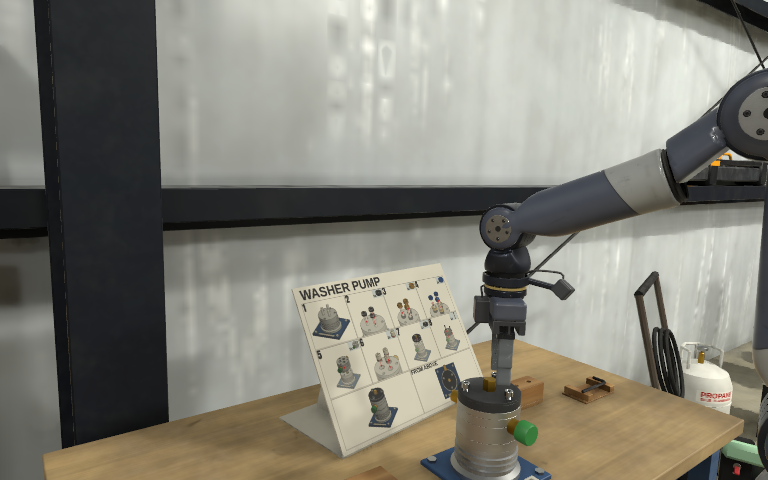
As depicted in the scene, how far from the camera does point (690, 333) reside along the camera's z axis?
3570 mm

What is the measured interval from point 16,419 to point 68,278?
683 millimetres

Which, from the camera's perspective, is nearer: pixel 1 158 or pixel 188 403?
pixel 1 158

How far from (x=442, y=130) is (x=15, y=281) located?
1438 millimetres

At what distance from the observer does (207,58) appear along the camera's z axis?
1460mm

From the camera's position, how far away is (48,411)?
1.346 m

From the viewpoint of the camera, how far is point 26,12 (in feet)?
3.977

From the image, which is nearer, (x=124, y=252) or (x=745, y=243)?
(x=124, y=252)

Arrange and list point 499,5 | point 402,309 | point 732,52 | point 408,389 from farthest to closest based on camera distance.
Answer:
point 732,52 > point 499,5 > point 402,309 > point 408,389

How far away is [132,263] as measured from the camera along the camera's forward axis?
0.944 metres

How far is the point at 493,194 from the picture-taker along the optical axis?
196.8 centimetres

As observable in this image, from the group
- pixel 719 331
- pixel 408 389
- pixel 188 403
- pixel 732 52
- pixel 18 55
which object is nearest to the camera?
pixel 408 389

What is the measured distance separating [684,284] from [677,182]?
3.250 m

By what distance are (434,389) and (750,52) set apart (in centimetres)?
381.8

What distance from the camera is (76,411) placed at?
36.27 inches

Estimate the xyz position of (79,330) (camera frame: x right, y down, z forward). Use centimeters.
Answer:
(-52.8, 15.7, 90.7)

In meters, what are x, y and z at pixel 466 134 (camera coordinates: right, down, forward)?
(0.329, -0.421, 2.091)

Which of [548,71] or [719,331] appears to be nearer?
[548,71]

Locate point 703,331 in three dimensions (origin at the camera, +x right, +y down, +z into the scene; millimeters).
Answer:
(2256, 646, 3697)

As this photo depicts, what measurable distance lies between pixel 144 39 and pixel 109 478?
72.3 centimetres

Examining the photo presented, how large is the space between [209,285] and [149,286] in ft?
1.954

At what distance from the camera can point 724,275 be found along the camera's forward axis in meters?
3.767

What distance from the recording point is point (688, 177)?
63.1cm
